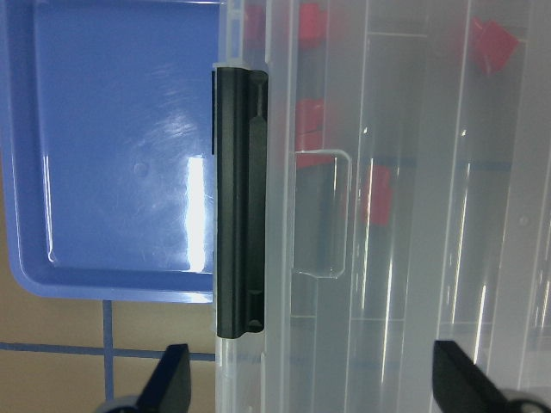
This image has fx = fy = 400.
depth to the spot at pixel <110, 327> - 44.5 centimeters
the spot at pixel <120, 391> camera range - 45.9 centimeters
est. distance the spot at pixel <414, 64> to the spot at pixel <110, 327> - 42.4 centimeters
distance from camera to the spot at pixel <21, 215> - 40.1 centimeters
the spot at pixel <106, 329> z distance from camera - 44.5 centimeters
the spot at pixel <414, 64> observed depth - 38.9 centimeters
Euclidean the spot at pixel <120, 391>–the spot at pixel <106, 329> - 7.8 centimeters
